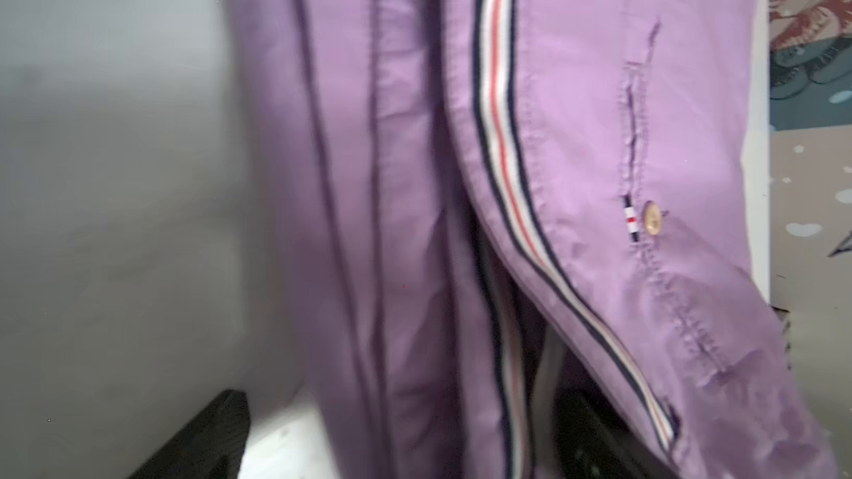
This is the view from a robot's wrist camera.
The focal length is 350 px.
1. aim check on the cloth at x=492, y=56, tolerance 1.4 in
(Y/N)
N.
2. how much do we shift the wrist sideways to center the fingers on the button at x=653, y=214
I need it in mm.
Right: 101 mm.
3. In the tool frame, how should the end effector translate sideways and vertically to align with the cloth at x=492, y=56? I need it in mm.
Right: 23 mm; up: 78 mm.
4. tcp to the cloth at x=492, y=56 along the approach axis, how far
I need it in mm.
40 mm.
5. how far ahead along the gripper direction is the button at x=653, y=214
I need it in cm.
6.4 cm.
